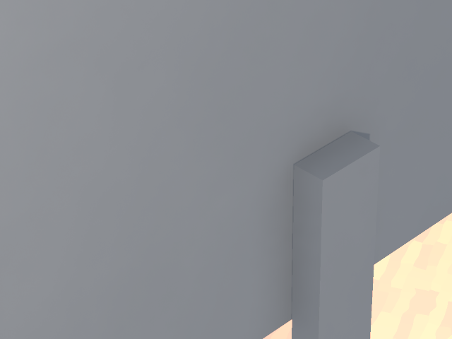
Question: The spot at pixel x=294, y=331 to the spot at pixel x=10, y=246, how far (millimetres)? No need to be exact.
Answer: around 293 mm

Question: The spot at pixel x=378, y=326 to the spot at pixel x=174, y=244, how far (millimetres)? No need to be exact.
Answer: around 394 mm

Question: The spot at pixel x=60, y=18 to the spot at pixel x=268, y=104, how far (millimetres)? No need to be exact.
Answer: around 194 mm

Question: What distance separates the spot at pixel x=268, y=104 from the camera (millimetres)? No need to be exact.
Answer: around 949 mm

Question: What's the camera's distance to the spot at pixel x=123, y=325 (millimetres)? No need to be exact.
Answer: around 936 mm

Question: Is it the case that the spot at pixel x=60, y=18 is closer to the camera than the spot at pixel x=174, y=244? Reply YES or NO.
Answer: YES

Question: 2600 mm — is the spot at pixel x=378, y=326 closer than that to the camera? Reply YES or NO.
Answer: YES

